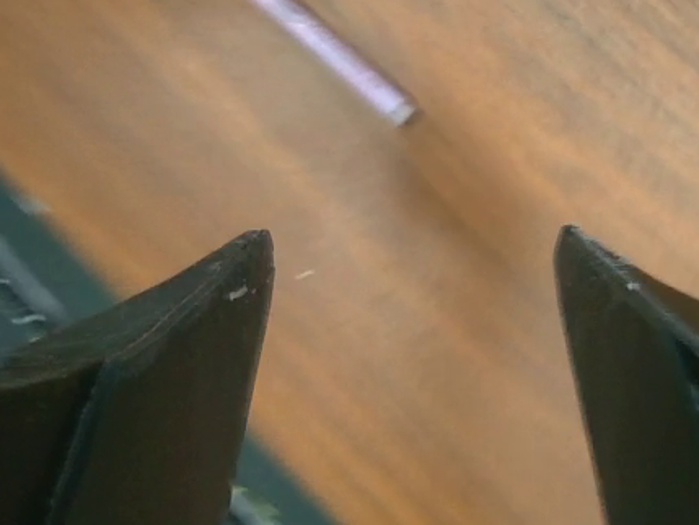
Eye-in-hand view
the red-ended pen L/R of the jaws: left
the red-ended pen forward distance from tips along the approach axis: 12cm
